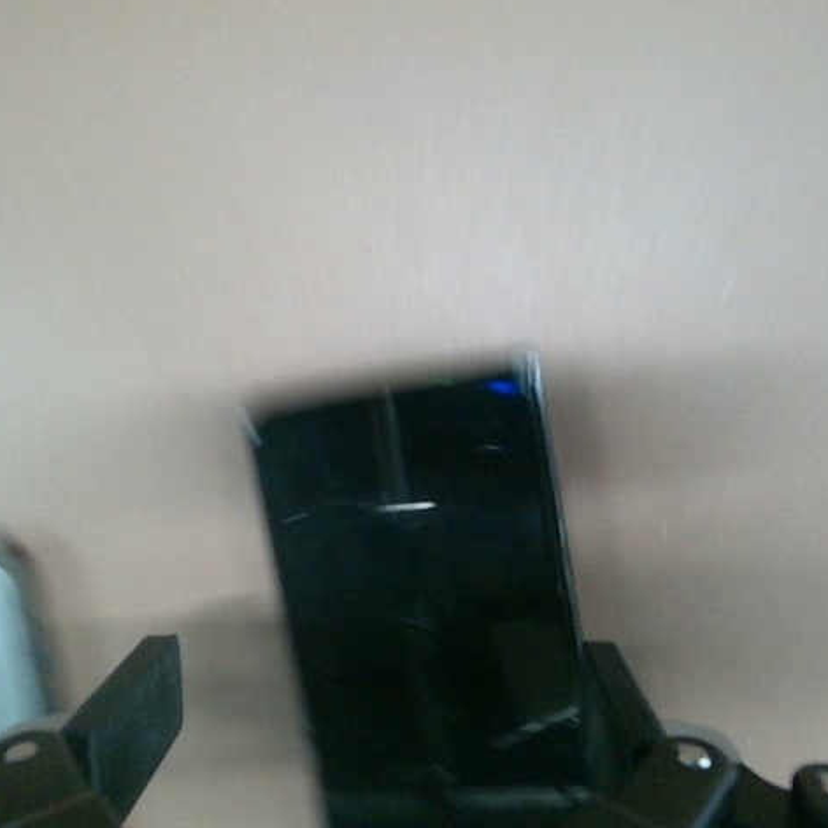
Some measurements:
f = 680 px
lens-to-phone seen at (411, 493) distance: 6 in
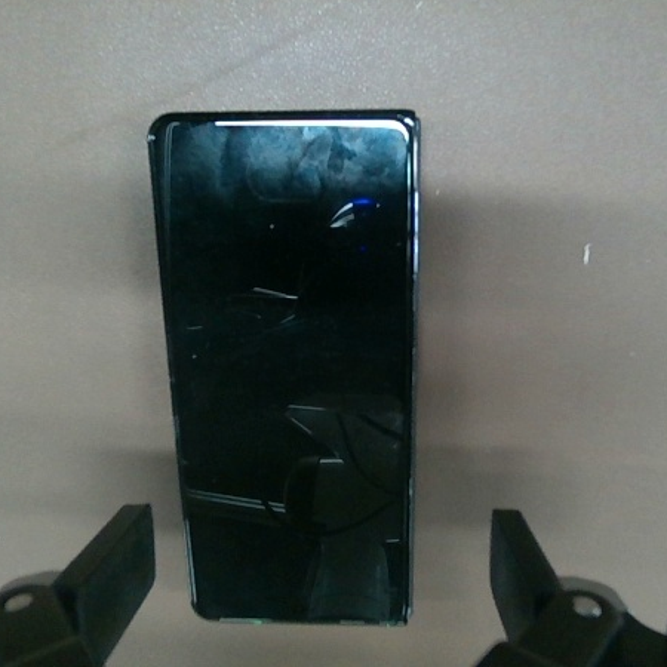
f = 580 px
lens-to-phone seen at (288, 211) distance: 6 in
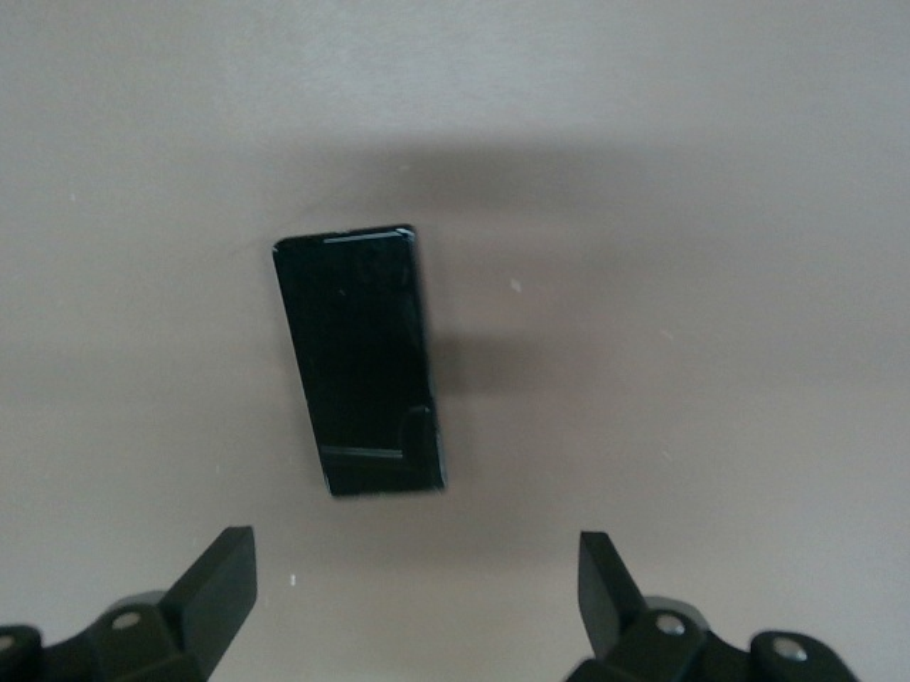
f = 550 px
lens-to-phone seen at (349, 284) distance: 11 in
